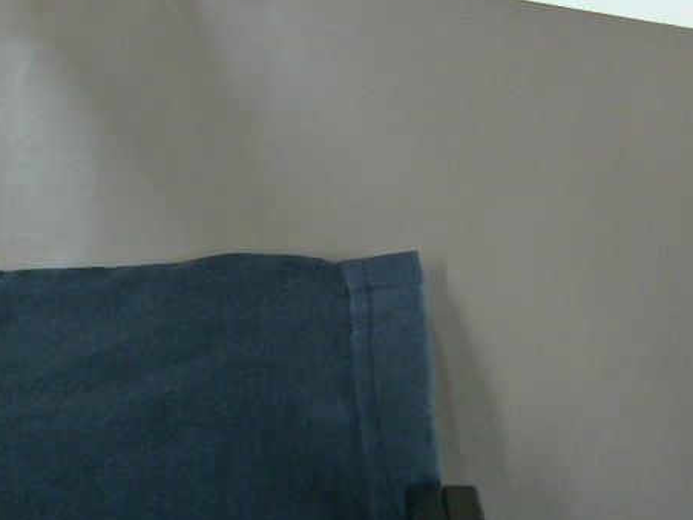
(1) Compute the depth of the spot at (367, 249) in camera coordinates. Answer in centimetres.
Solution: The z-distance from the camera to the spot at (367, 249) is 24.7 centimetres.
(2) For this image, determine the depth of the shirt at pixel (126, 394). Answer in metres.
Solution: From the viewpoint of this photo, the shirt at pixel (126, 394) is 0.199 metres away.
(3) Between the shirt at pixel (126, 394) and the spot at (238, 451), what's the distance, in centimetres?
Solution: The 3D distance between the shirt at pixel (126, 394) and the spot at (238, 451) comes to 3.6 centimetres.
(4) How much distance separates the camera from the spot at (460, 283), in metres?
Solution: Relative to the camera, the spot at (460, 283) sits at a depth of 0.242 metres.
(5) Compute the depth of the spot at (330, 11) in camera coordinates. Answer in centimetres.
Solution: From the viewpoint of this photo, the spot at (330, 11) is 30.8 centimetres away.
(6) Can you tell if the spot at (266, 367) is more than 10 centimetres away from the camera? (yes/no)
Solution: Yes
